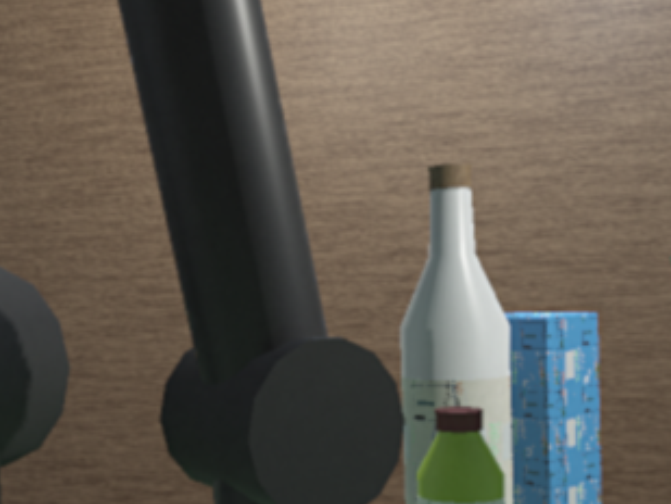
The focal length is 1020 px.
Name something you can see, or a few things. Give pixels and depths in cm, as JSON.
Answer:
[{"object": "box", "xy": [554, 435], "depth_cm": 79.9}]

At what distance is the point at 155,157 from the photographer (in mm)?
379

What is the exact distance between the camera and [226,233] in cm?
36.8

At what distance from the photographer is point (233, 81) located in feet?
1.203

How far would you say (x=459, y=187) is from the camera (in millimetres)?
747
